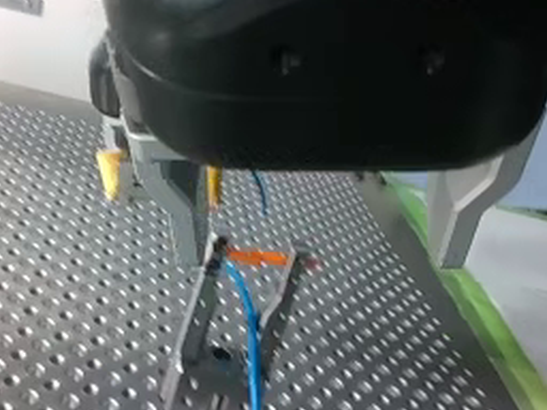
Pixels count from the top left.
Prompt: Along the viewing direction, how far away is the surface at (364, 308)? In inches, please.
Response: Its depth is about 19.9 inches.

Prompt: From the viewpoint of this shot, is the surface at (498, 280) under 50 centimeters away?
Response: no

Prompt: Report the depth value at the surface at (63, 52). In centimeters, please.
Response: Depth: 74.5 centimeters.

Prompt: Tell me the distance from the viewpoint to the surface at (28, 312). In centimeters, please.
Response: 39.0 centimeters, roughly.

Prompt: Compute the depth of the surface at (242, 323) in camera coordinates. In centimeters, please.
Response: It's about 43.8 centimeters away.

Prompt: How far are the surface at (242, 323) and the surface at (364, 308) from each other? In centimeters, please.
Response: Estimated: 11.4 centimeters.

